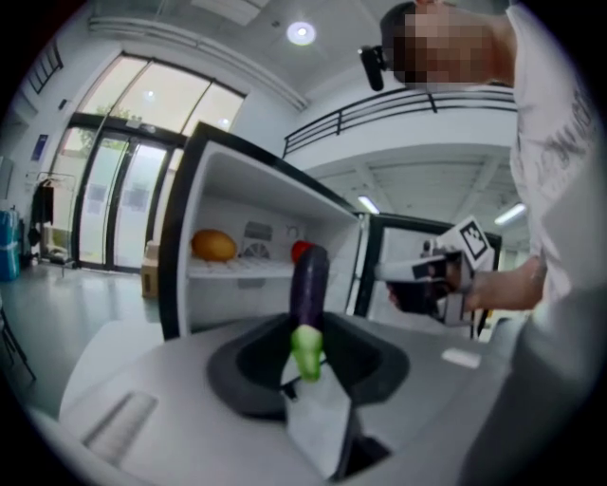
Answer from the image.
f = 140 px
- Estimate the distance between the camera and the shelf at pixel [237, 270].
- 0.224 metres
- Tell me the distance from the viewpoint to the surface at [386, 265].
- 0.179 metres
- Tell me the distance between the shelf at pixel [237, 270] and the surface at [286, 125].
- 4.205 metres
